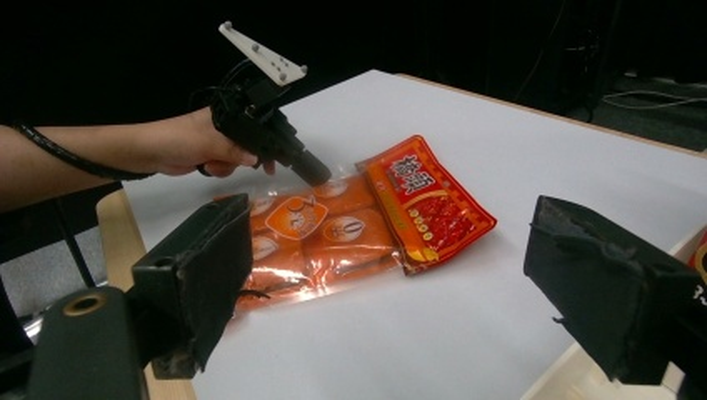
Q: From where this photo was taken, how far away is the surface at x=114, y=265? Spell it out.
A: Forty-one centimetres
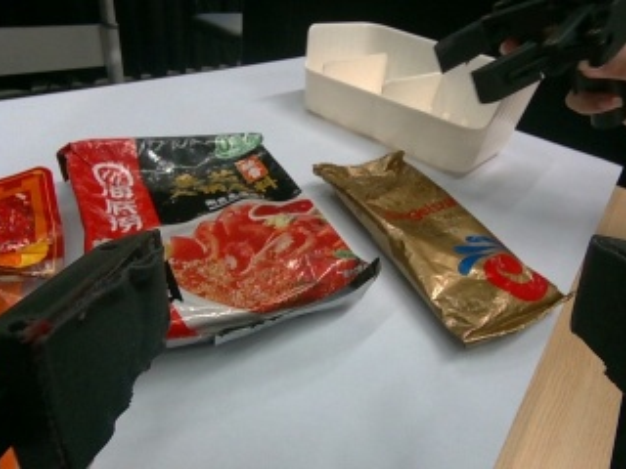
Q: From where this photo was taken, how far away is the surface at x=157, y=188? Spell it out.
A: Thirty centimetres
